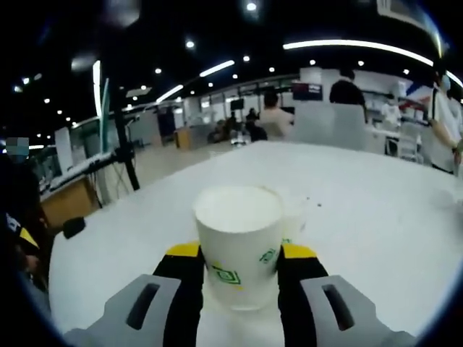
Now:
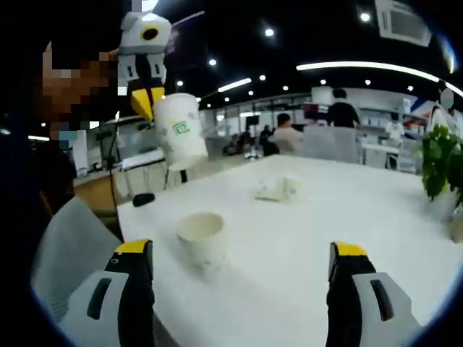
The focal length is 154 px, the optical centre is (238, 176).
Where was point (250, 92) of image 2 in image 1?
[234, 76]
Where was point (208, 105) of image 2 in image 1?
[192, 92]
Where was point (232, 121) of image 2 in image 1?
[217, 107]
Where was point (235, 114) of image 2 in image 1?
[220, 100]
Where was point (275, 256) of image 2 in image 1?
out of view
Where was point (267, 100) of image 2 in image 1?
[252, 83]
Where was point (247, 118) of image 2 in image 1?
[231, 102]
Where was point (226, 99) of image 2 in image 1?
[210, 84]
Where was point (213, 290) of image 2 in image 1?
out of view
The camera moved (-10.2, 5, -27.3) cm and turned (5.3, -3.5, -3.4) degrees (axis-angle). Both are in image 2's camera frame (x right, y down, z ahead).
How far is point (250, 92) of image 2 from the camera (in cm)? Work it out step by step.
Same point in image 1: (234, 76)
Lens distortion: too large to triangulate
Depth by eye ≈ 527.0 cm
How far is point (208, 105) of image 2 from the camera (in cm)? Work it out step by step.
Same point in image 1: (192, 92)
Lens distortion: too large to triangulate
Depth by eye ≈ 550.4 cm
